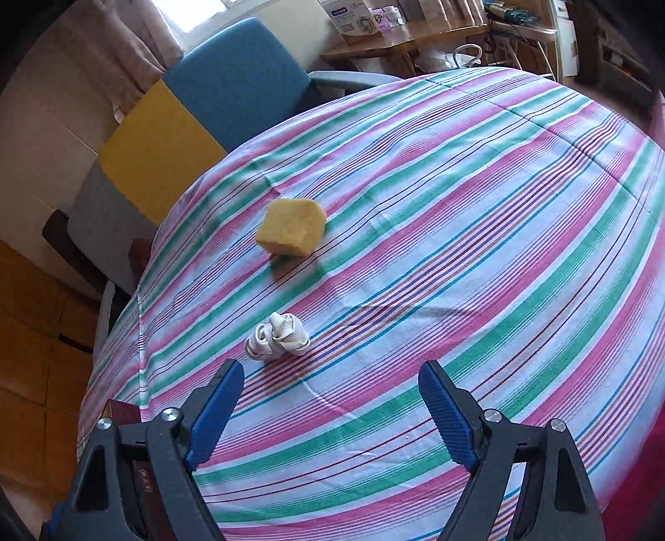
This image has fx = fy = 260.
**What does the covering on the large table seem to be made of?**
It seems to be made of fabric.

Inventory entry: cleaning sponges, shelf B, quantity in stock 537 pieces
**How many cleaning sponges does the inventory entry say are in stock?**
537 pieces

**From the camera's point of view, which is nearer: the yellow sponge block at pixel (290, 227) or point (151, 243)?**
yellow sponge block at pixel (290, 227)

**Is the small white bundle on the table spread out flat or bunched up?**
Bunched up

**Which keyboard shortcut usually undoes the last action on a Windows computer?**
Ctrl+Z

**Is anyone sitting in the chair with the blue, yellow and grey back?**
No, the chair is empty.

